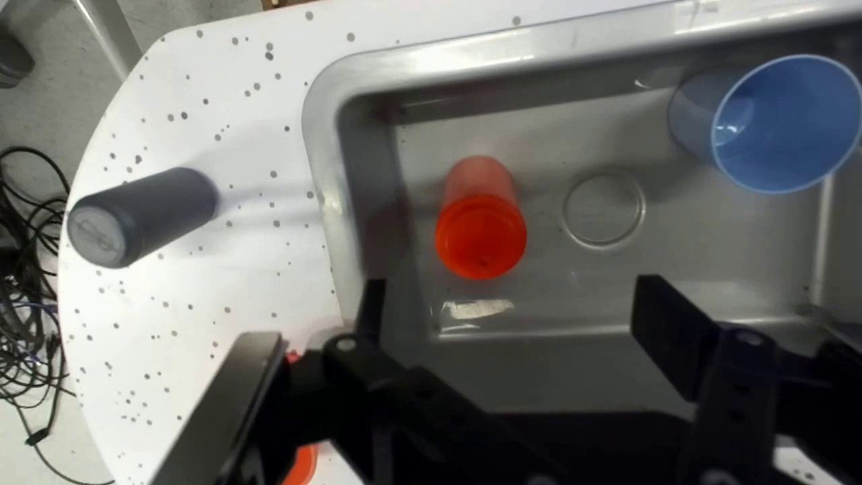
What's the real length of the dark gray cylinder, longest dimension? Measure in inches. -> 2.3 inches
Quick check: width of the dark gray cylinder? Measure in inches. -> 1.1 inches
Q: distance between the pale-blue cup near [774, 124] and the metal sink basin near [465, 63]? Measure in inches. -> 4.9 inches
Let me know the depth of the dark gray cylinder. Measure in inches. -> 7.0 inches
